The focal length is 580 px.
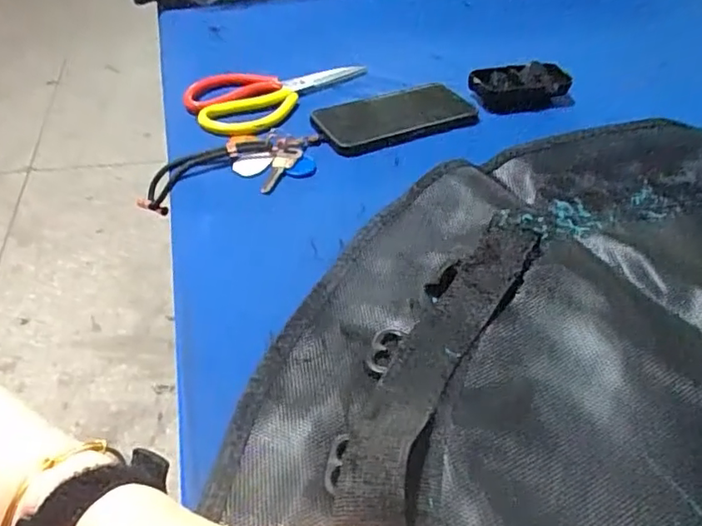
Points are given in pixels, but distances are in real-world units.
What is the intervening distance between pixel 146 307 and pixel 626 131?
3.773 ft

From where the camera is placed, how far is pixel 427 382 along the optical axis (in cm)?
36.5

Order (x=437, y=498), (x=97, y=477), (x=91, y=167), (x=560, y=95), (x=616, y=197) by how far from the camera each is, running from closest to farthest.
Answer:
1. (x=97, y=477)
2. (x=437, y=498)
3. (x=616, y=197)
4. (x=560, y=95)
5. (x=91, y=167)

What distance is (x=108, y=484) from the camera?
9.74 inches

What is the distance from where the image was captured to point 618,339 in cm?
40.3

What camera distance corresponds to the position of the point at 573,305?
0.413 m

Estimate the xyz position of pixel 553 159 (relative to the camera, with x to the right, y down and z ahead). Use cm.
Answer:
(18.8, -9.6, 54.9)

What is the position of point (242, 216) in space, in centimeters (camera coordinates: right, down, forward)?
(-9.3, -3.9, 49.7)

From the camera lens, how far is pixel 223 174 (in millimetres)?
528

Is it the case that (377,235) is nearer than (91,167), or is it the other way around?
(377,235)

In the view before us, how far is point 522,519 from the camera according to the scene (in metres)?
0.312

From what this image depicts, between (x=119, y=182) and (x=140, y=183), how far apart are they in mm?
64

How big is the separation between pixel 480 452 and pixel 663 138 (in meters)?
0.409

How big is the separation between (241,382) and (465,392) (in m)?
0.140

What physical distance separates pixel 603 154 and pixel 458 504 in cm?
38.3

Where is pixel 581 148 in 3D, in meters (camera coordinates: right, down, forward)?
(0.217, -0.108, 0.557)

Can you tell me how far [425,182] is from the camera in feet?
1.696

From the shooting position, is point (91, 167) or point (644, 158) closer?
point (644, 158)

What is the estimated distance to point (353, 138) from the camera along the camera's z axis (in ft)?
1.874

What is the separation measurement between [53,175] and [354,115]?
1.512 metres

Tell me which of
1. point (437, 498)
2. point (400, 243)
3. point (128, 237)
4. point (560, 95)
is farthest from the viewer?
point (128, 237)

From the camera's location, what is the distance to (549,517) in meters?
0.313

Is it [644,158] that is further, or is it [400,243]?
[644,158]
